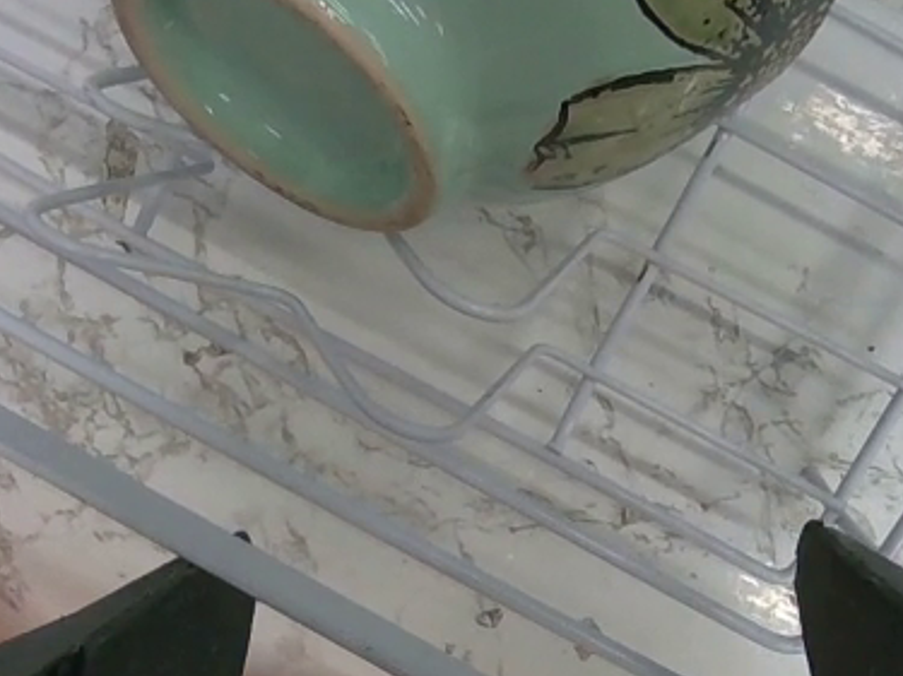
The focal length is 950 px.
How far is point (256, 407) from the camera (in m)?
0.244
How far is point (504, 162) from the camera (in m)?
0.124
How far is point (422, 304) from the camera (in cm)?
23.5
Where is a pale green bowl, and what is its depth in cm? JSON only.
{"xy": [405, 34], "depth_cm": 10.5}
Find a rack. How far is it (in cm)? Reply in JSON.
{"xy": [475, 441], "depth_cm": 23.9}
